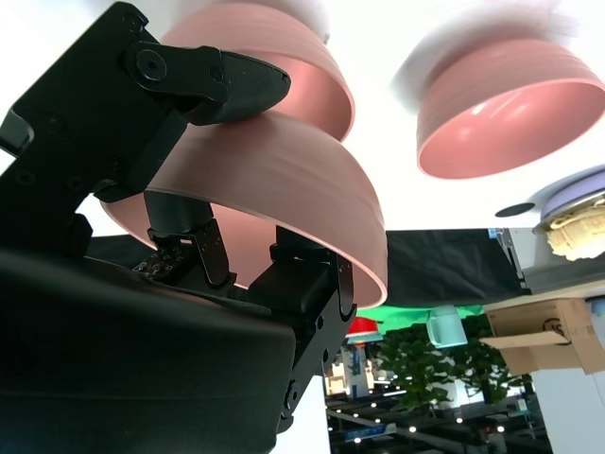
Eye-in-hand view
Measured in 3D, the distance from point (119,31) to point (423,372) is 3826 millimetres.
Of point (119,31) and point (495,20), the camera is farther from point (495,20).
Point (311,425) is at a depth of 1939 millimetres.
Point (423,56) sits 247 millimetres from the camera.
